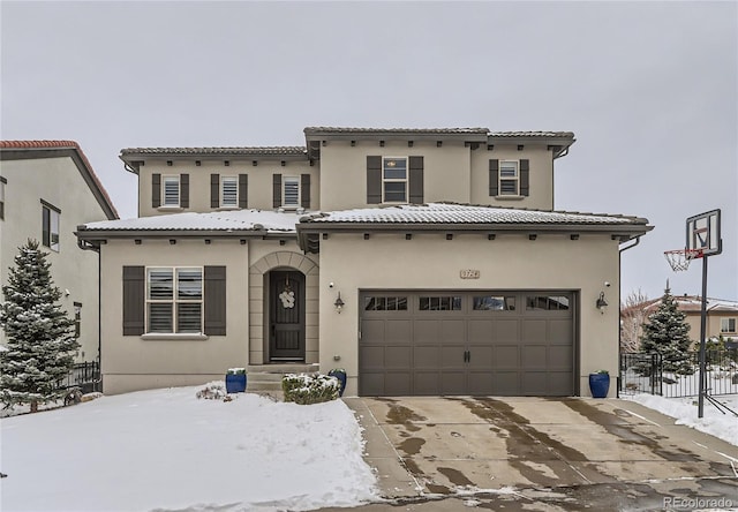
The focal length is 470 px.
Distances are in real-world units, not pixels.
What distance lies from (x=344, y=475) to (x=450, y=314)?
5739 mm

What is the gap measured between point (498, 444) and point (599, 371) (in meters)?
4.68

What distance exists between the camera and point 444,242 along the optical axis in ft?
37.1

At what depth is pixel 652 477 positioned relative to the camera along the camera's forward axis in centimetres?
654

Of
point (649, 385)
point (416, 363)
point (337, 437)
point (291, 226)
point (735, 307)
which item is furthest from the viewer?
point (735, 307)

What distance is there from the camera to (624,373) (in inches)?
647

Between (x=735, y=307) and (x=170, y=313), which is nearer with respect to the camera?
(x=170, y=313)

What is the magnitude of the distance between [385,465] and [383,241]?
559cm

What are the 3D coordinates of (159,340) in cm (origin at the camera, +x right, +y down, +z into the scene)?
(-556, 225, 1262)

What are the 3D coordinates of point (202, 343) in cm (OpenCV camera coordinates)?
(-445, 233, 1269)

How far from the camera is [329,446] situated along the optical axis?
719 cm

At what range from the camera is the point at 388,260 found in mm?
11234

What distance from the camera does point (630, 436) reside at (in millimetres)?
8336

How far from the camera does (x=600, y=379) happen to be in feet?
35.8

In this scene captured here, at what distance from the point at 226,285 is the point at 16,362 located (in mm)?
5185

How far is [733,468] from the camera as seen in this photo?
689cm

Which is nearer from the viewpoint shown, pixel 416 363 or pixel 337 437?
pixel 337 437

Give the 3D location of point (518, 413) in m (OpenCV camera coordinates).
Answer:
(3.01, 3.17, 9.56)

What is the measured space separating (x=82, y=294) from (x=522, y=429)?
1975cm

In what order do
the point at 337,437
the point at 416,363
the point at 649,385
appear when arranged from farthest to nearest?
the point at 649,385, the point at 416,363, the point at 337,437

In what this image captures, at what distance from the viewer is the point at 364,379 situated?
11.1m

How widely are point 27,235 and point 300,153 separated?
963 centimetres

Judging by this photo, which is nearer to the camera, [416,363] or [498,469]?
[498,469]
